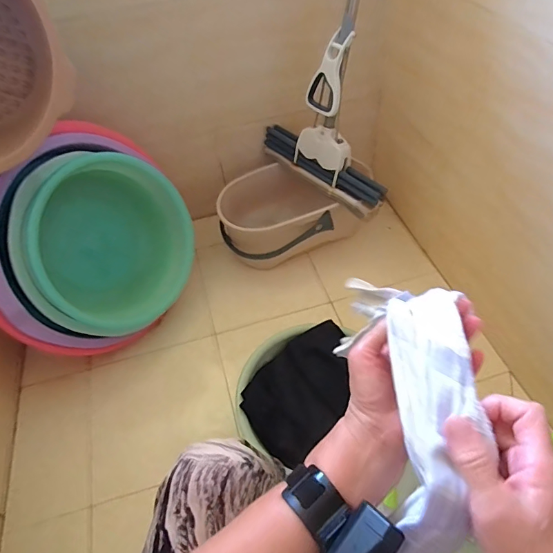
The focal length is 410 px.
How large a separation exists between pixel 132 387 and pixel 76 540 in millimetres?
288

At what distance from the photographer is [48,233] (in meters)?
0.80

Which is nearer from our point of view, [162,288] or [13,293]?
[13,293]

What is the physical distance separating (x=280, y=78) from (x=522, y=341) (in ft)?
2.71

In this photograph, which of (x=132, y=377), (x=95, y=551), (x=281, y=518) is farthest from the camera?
(x=132, y=377)

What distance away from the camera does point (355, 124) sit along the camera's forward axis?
1243 millimetres

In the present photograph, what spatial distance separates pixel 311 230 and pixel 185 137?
0.42 m

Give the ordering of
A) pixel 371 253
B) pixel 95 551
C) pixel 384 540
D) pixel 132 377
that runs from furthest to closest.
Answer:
pixel 371 253 > pixel 132 377 > pixel 95 551 > pixel 384 540

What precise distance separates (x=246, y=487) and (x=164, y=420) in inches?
20.91

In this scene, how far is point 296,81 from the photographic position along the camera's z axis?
3.493 feet

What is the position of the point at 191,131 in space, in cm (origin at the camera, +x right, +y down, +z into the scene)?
(-22.1, -37.8, 107.7)

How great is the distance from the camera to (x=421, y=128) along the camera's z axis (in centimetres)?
101.0

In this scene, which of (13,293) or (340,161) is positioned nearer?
(13,293)

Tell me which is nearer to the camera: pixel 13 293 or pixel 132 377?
pixel 13 293

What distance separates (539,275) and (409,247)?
0.40 metres

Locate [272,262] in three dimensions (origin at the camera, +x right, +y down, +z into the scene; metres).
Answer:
(-0.011, -0.037, 1.105)

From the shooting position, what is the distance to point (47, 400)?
89.6cm

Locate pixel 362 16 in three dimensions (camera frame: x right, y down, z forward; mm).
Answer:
(218, -663, 1056)

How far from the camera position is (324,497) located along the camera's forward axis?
12.58 inches

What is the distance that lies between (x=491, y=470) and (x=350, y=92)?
1.15 meters

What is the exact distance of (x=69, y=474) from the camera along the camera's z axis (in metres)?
0.80

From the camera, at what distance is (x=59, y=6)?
72.6 cm

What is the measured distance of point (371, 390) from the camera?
1.154 feet
